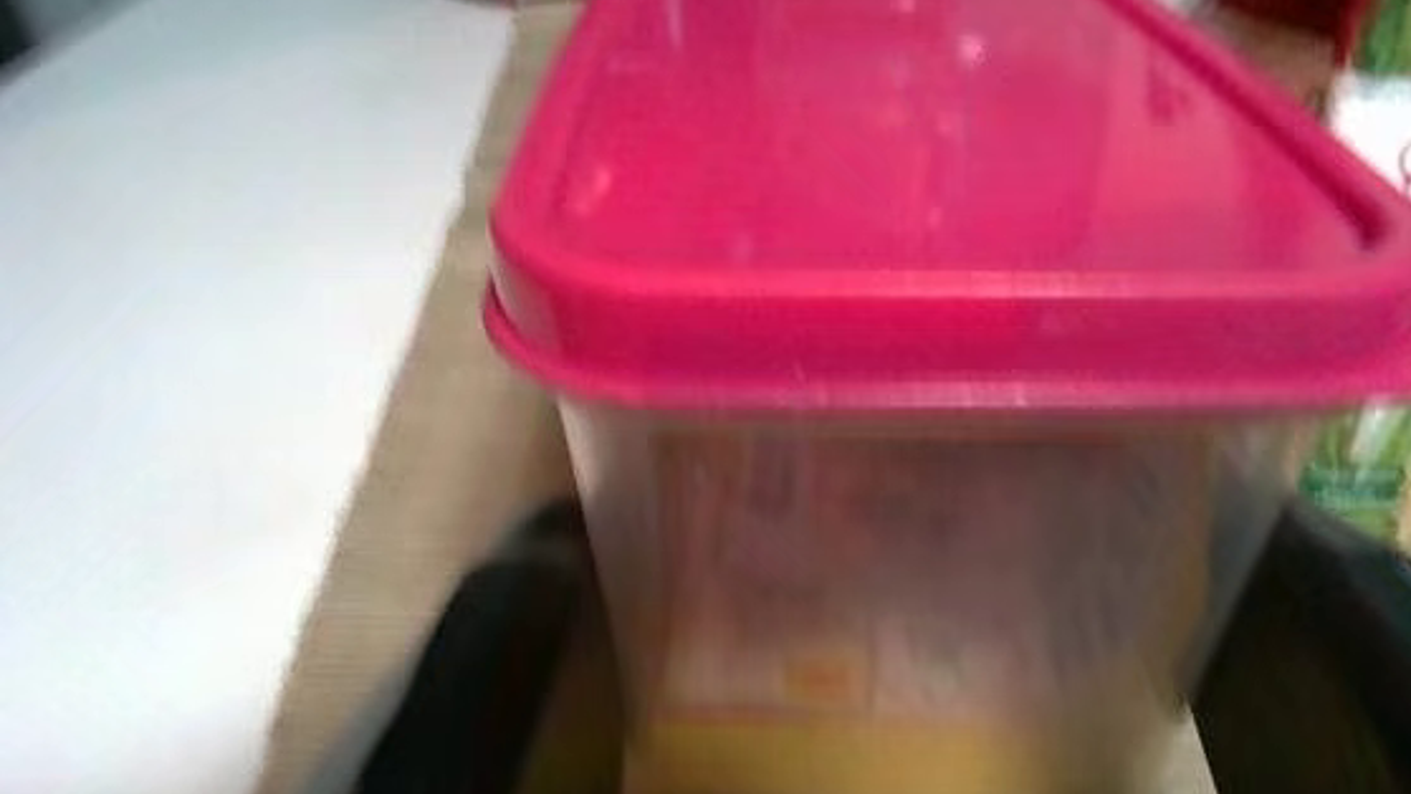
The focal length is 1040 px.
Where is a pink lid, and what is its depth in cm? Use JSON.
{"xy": [818, 175], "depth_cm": 8.1}
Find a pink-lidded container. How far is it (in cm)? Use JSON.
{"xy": [936, 294], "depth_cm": 5.8}
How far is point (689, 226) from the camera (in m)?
0.071
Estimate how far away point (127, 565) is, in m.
0.131
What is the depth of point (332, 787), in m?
0.062
